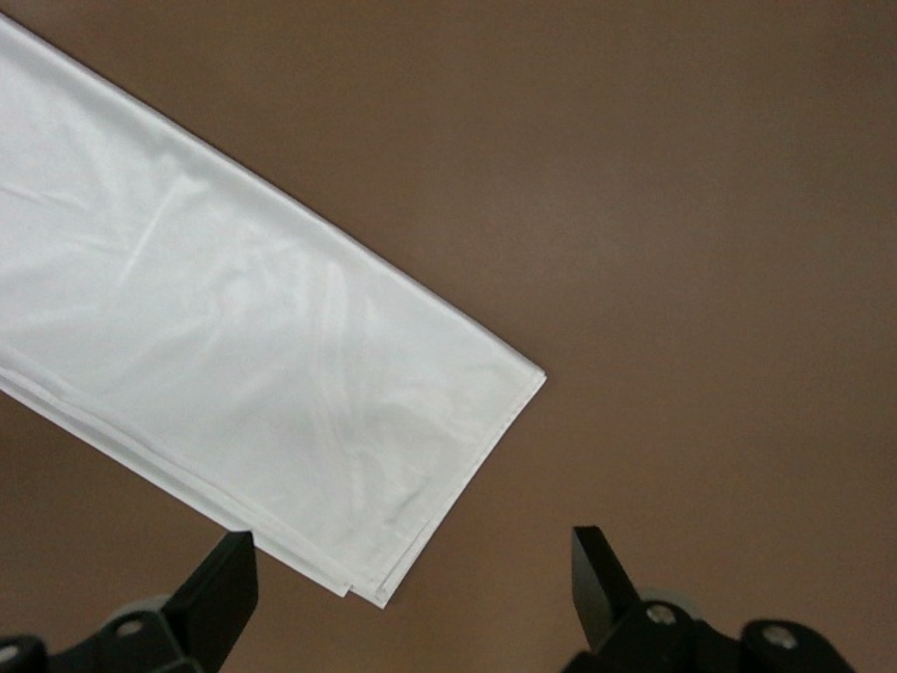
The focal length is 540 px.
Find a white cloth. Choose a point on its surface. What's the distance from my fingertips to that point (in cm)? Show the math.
Where the fingertips would meet: at (416, 536), depth: about 16.4 cm
White cloth: at (201, 328), depth: about 59.8 cm
Forward = object depth - fingertip depth = 59.8 - 16.4 = 43.4 cm
Right of the fingertips: about -26.7 cm
Down from the fingertips: about -7.1 cm
Distance = sqrt(forward^2 + right^2 + down^2) = sqrt(43.4^2 + (-26.7)^2 + (-7.1)^2) = 51.4 cm
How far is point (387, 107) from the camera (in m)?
0.574
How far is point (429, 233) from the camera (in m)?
0.588
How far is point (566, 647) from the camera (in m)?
0.641
